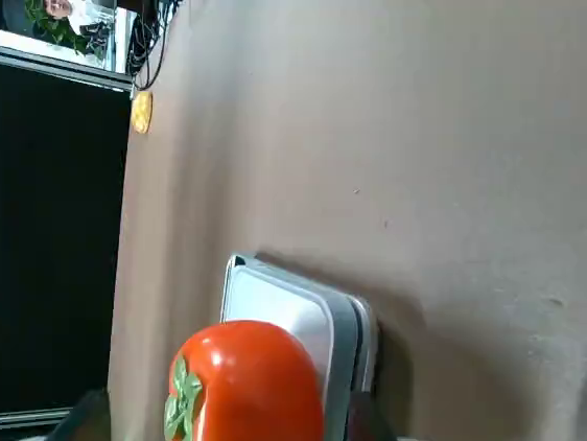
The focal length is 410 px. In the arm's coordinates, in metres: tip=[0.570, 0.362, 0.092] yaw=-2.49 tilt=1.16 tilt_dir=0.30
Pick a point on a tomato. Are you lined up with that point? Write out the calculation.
Tomato: at (245, 411)
Going straight down, the gripper lands at: (261, 392)
Offset right in the image ≈ -0.003 m
Offset up in the image ≈ -0.007 m
Image right, in the arm's axes = (cos(yaw), sin(yaw)) = (cos(-2.49), sin(-2.49)) = (-0.795, -0.606)
Image up, in the arm's axes = (-sin(yaw), cos(yaw)) = (0.606, -0.795)
Move = offset right × image right + offset up × image up = -0.003 × (-0.795, -0.606) + (-0.007) × (0.606, -0.795) = (-0.002, 0.007) m
Target = tip + move = (0.570, 0.362) + (-0.002, 0.007) = (0.568, 0.369) m
Length of the move = √((-0.002)² + 0.007²) = 0.007 m
Lined up (within 0.02 m)? 0.007 < 0.02, so yes
